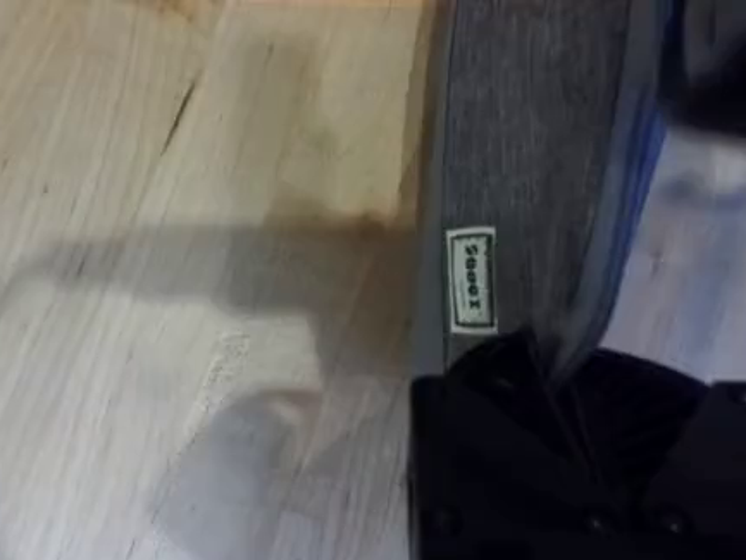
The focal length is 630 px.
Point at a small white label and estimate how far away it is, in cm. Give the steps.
Location: (471, 280)
Endpoints: (469, 228), (471, 335)
Size in pixels = √((471 − 469)² + (335 − 228)²) = 107 px
Actual size ≈ 3.6 cm
Depth = focal length × actual size / size in pixels = 630 × 3.6 / 107 = 21.2 cm
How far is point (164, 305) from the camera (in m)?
0.241
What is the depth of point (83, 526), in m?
0.231
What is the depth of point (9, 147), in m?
0.234
